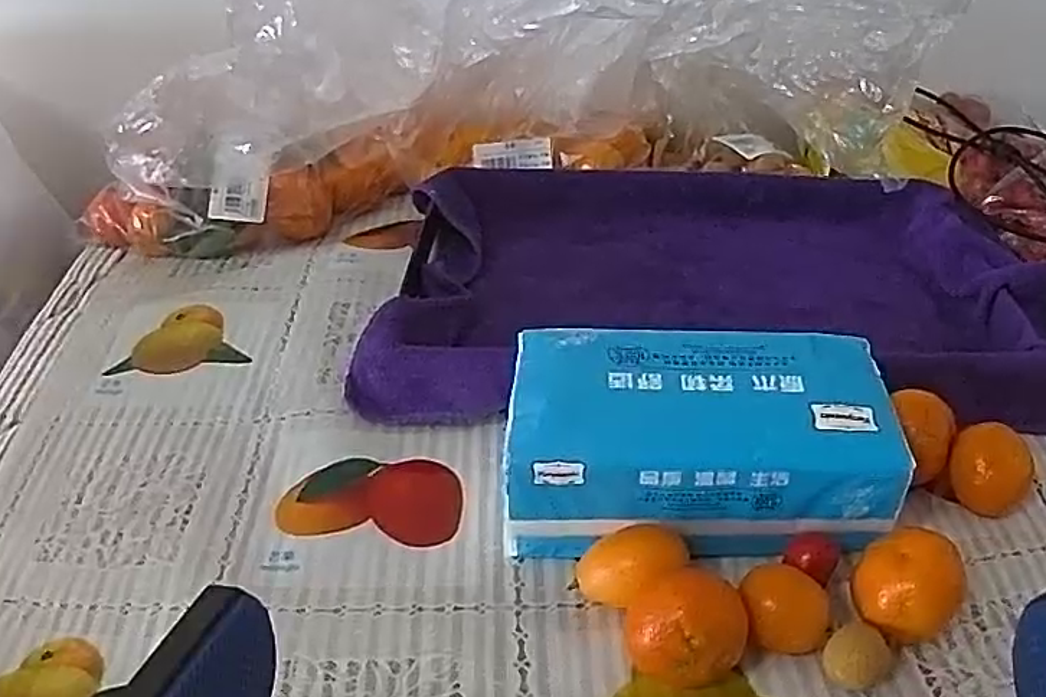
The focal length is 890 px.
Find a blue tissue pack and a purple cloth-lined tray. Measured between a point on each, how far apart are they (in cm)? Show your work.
Blue tissue pack: at (729, 437), depth ~ 32.8 cm
Purple cloth-lined tray: at (905, 268), depth ~ 55.1 cm
Gap in the image plane ~ 15.9 cm
Depth gap = 55.1 - 32.8 = 22.3 cm
Distance = sqrt(gap in the image plane**2 + depth gap**2) = sqrt(15.9**2 + 22.3**2) = 27.4 cm
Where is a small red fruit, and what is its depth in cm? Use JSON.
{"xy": [808, 553], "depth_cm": 33.1}
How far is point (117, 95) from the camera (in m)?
0.604
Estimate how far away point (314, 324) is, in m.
0.472
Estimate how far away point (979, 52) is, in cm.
68.5
